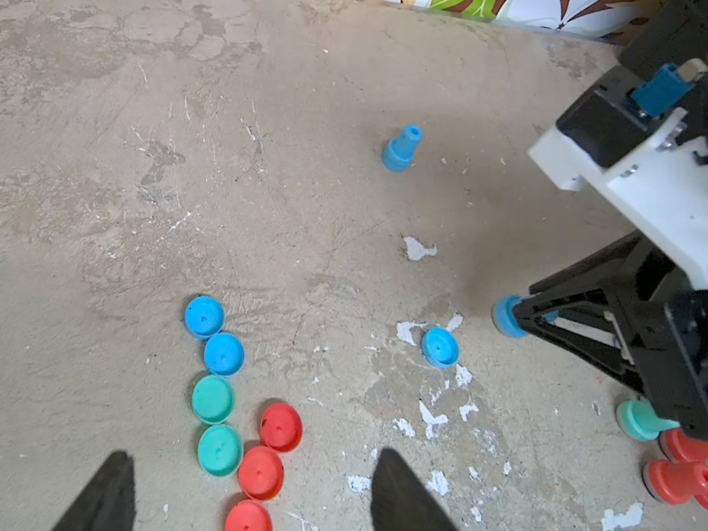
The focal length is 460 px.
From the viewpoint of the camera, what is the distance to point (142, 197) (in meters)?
0.315

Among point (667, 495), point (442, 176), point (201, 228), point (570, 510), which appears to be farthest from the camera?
point (442, 176)

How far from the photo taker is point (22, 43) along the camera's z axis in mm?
326

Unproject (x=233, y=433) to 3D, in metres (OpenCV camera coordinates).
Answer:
(-0.073, 0.092, 0.272)

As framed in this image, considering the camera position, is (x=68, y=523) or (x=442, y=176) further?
(x=442, y=176)

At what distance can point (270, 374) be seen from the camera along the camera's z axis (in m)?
0.303

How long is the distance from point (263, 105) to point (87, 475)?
1.005 ft

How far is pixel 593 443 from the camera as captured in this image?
0.389 metres

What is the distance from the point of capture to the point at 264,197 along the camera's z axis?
1.187 ft

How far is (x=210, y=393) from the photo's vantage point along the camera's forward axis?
27.6cm

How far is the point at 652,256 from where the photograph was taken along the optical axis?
25.3 centimetres

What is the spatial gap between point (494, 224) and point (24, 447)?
400mm

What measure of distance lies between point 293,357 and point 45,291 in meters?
0.167

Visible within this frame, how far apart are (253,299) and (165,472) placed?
4.53 inches

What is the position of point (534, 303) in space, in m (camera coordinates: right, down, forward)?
(0.102, 0.019, 0.304)

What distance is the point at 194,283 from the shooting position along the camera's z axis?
0.305m

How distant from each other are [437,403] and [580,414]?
0.119 metres

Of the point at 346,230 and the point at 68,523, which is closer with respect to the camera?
the point at 68,523

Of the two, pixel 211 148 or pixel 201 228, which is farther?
pixel 211 148

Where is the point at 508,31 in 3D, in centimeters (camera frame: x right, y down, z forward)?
(19.8, -29.4, 63.9)

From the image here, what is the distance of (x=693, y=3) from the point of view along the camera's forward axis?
0.612 m

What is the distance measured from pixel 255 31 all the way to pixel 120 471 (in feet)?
1.490

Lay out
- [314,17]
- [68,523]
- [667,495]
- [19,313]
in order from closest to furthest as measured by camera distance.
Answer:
[68,523], [19,313], [667,495], [314,17]
